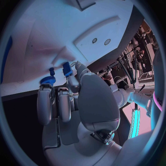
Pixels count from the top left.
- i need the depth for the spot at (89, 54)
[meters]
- 0.132 meters, roughly.
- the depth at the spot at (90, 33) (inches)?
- Looks like 2.7 inches.
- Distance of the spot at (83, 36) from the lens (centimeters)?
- Somewhere near 7.2 centimeters.
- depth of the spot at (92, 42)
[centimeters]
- About 8.8 centimeters from the camera.
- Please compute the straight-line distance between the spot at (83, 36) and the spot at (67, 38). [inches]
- Best guess: 1.2 inches.
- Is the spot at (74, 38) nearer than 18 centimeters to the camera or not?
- yes
